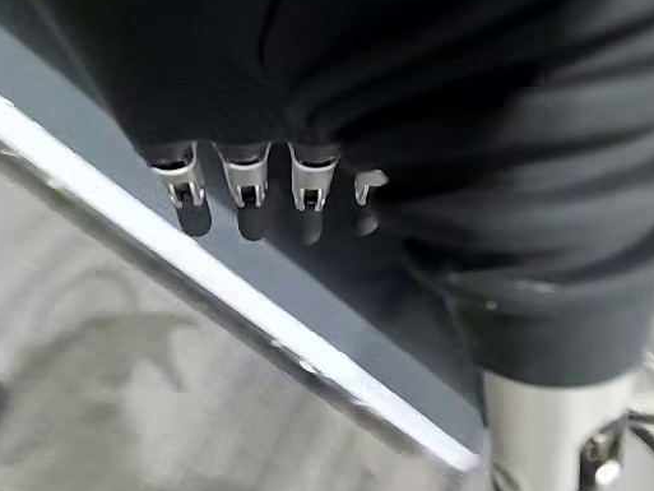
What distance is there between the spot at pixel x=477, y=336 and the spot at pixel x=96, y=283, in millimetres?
570 millimetres.

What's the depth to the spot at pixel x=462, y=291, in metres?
0.07 metres.

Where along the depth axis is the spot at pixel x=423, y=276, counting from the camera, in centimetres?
8 centimetres.

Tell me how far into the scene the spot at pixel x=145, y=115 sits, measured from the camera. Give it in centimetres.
7 centimetres.

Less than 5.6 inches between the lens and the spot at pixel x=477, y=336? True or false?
True.

